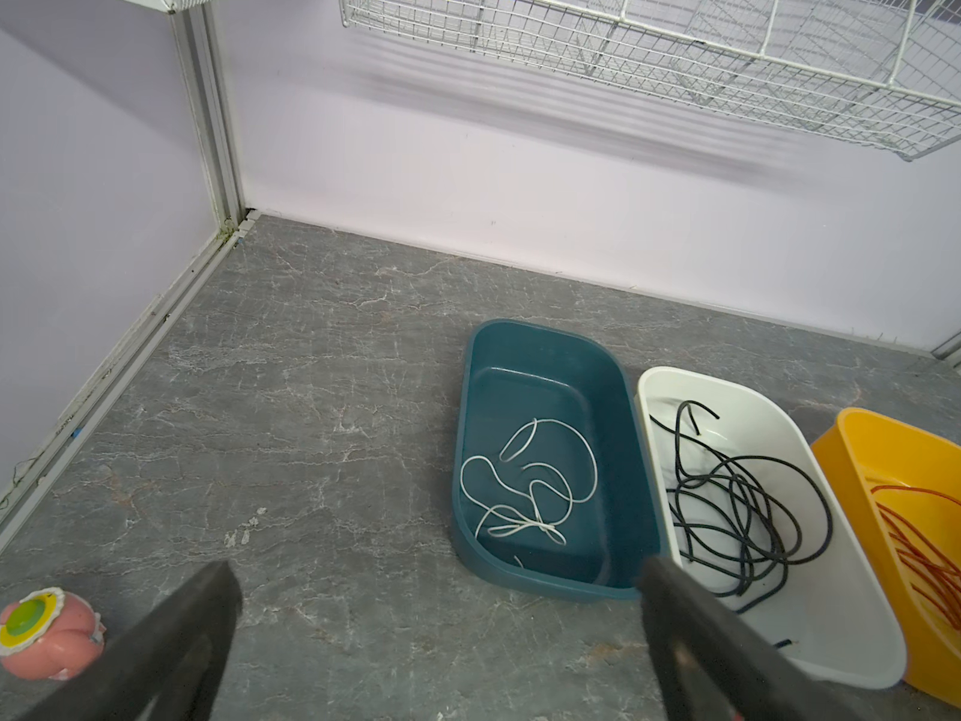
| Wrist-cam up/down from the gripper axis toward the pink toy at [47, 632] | down |
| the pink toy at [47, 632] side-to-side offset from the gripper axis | 21 cm left |
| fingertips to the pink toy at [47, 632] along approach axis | 8 cm |
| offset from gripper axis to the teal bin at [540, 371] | 13 cm right / 14 cm down |
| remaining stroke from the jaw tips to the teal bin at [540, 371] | 34 cm |
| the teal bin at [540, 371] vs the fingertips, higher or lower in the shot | higher |
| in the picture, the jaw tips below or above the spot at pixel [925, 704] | above |
